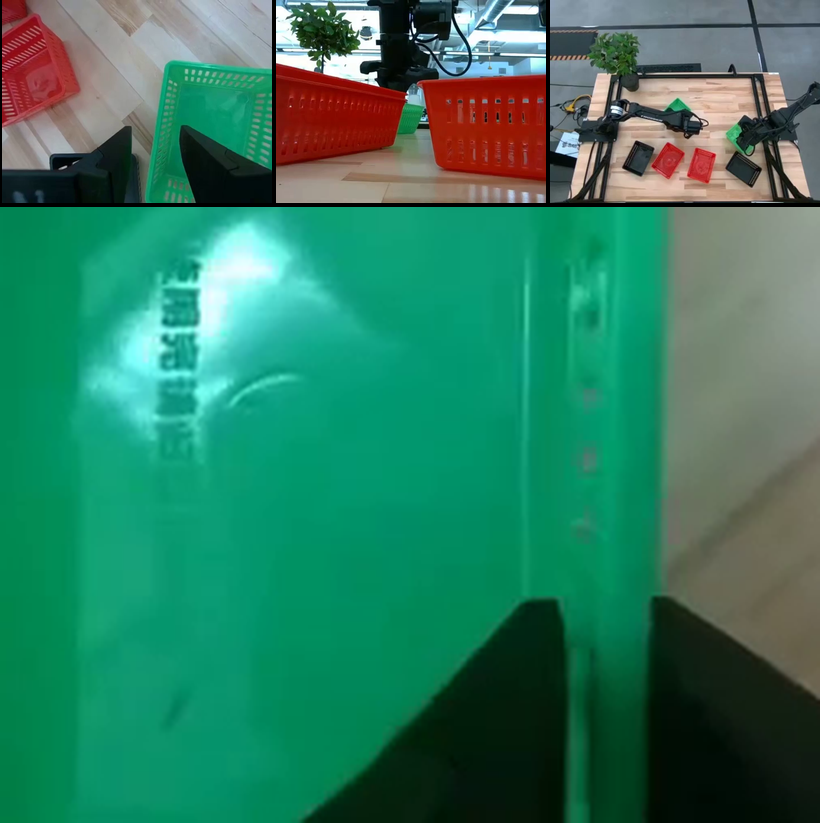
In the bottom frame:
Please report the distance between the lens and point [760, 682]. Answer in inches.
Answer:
3.2in.
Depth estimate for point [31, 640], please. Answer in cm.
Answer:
18.2cm.
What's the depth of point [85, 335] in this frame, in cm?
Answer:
17.6cm.
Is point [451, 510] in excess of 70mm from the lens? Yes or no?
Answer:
Yes.
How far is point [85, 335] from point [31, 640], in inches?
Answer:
2.0in.
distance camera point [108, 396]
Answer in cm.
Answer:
17.6cm.
